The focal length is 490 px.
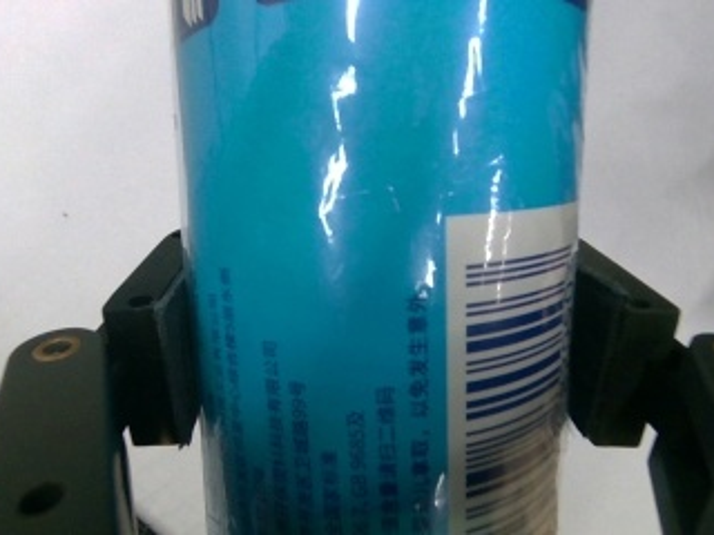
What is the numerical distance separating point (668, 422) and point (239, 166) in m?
0.075

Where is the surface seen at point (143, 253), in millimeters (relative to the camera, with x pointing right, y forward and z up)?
(-110, 245, 7)

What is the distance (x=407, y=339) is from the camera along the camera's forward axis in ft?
0.215

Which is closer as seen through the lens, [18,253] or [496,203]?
[496,203]

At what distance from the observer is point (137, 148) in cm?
25.3

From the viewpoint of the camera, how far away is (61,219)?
24.5cm

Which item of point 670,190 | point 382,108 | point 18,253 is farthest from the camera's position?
point 670,190

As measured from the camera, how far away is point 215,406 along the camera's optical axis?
0.250ft

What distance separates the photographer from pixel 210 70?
0.214 ft

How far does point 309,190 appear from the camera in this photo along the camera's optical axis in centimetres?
6.3

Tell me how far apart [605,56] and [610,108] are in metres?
0.032

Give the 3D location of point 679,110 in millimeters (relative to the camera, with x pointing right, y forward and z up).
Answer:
(183, 280, 89)

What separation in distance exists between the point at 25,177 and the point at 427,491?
0.880 ft

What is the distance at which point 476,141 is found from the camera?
0.063 metres

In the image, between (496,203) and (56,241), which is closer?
(496,203)

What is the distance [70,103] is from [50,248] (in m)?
0.080

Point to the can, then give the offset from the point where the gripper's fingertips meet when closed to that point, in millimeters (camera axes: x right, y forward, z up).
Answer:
(367, 277), offset (1, -44, -6)

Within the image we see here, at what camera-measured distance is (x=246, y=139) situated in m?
0.064
